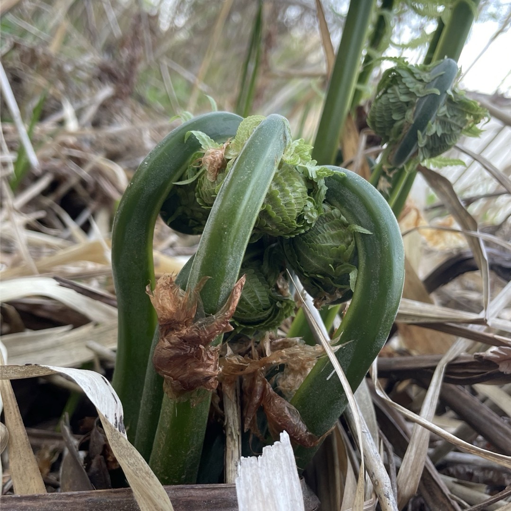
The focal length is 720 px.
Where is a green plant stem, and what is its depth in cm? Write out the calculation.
Position in the image: (218, 286)
Edges: (165, 483), (267, 117)
Size in the image = √((267 - 165)² + (483 - 117)²) = 380 px
Actual size ≈ 10.8 cm
Depth = focal length · actual size / size in the image = 720 · 10.8 / 380 = 20.5 cm
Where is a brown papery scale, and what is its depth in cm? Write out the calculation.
Position in the image: (189, 337)
Edges: (186, 398), (203, 278)
Size in the image = √((203 - 186)² + (398 - 278)²) = 121 px
Actual size ≈ 3.5 cm
Depth = focal length · actual size / size in the image = 720 · 3.5 / 121 = 20.8 cm
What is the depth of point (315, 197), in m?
0.220
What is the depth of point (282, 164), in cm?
21.5
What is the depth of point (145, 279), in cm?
25.2
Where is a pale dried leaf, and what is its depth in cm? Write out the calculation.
Position in the image: (464, 222)
Edges: (425, 167), (486, 313)
Size in the image = √((486 - 425)² + (313 - 167)²) = 158 px
Actual size ≈ 7.4 cm
Depth = focal length · actual size / size in the image = 720 · 7.4 / 158 = 33.7 cm
